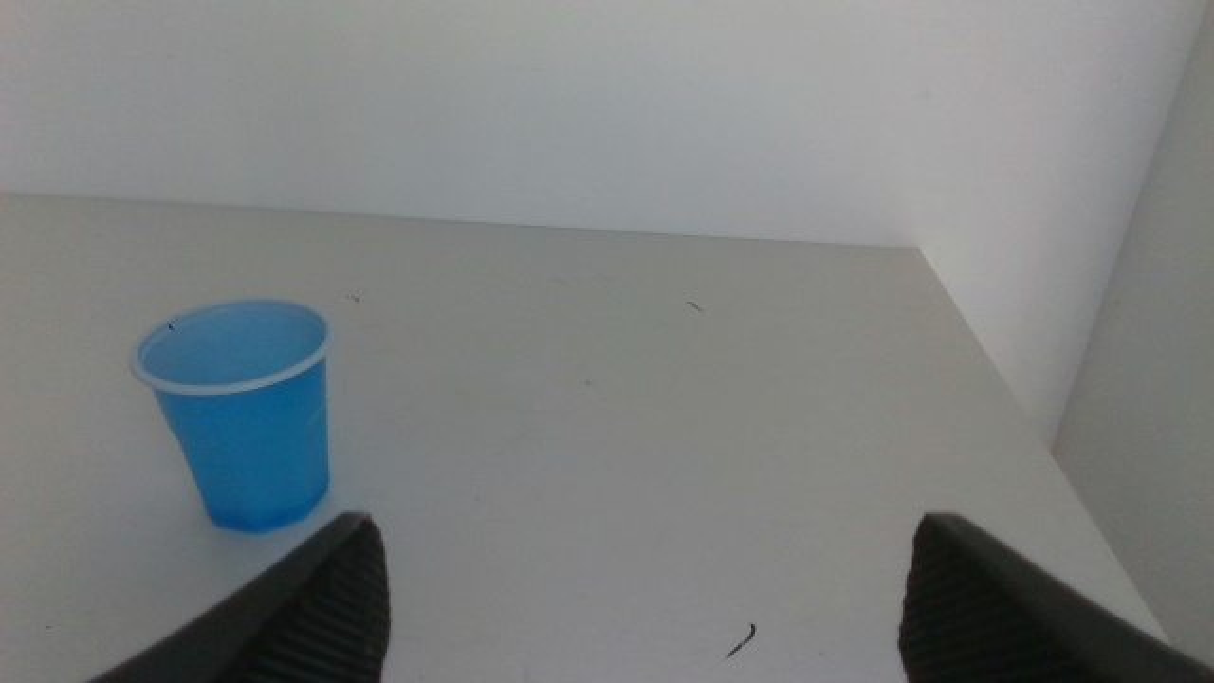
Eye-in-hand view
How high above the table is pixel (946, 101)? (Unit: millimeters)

112

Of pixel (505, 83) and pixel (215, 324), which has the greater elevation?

pixel (505, 83)

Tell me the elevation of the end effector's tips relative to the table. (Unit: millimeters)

160

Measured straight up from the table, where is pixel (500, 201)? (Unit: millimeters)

17

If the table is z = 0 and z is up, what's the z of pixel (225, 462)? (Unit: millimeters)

37

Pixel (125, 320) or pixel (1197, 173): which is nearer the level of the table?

pixel (125, 320)

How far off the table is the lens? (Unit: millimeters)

245

